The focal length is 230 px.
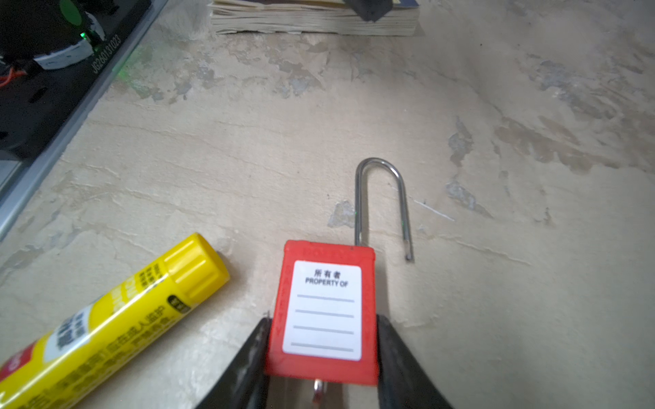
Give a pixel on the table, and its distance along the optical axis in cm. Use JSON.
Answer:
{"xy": [496, 283], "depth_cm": 11.0}

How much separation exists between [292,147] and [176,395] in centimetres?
12.4

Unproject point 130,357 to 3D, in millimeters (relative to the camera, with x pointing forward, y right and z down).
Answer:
(86, -72, 54)

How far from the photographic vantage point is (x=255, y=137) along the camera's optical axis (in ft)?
0.50

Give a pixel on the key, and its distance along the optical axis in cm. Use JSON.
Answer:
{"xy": [319, 388], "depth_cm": 8.2}

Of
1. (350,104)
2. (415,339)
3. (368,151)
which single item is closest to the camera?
(415,339)

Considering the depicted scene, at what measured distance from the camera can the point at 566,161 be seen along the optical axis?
0.480ft

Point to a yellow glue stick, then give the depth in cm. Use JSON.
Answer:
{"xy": [117, 311], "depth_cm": 8.1}

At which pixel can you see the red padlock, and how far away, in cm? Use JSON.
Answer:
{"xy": [324, 311], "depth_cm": 8.4}

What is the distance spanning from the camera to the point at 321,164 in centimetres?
14.2

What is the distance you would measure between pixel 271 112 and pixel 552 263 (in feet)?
0.59

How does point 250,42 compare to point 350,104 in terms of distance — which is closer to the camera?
point 350,104

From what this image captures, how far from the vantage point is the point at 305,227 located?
0.403ft

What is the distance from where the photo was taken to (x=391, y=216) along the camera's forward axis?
0.415ft

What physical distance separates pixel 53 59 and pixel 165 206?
143 millimetres

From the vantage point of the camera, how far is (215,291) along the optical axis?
9.9 cm

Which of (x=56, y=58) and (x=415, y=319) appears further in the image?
(x=56, y=58)

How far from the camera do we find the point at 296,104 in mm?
167

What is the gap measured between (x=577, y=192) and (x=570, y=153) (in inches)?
1.20

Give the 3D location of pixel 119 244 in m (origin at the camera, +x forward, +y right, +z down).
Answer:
(0.117, -0.104, 0.020)

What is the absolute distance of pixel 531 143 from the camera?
15.3cm
